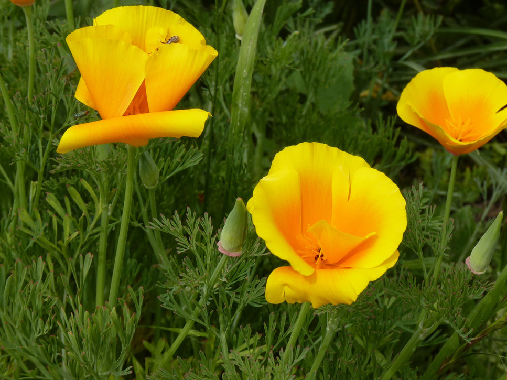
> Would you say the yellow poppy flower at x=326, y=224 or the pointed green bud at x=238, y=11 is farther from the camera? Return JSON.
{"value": "pointed green bud"}
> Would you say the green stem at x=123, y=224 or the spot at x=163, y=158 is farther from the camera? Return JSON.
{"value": "spot at x=163, y=158"}
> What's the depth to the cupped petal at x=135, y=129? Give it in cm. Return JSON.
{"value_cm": 29.8}
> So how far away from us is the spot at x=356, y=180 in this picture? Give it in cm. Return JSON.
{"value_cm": 32.1}
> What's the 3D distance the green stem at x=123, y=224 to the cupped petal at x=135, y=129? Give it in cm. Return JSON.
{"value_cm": 4.7}
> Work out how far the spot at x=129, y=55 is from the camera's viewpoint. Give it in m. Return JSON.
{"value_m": 0.309}
